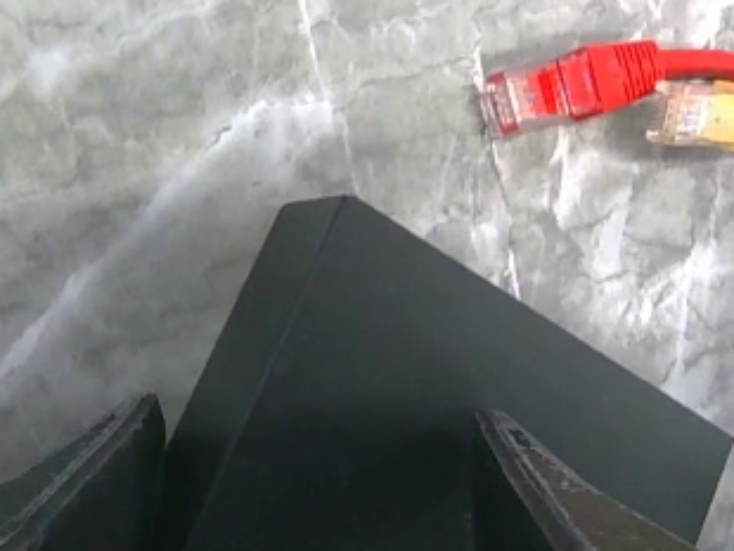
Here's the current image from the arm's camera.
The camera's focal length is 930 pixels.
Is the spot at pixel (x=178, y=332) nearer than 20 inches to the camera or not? yes
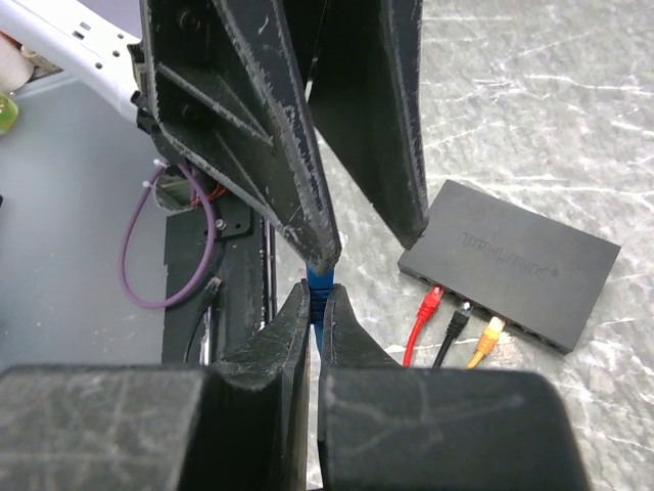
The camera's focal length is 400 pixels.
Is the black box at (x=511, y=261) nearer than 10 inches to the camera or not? no
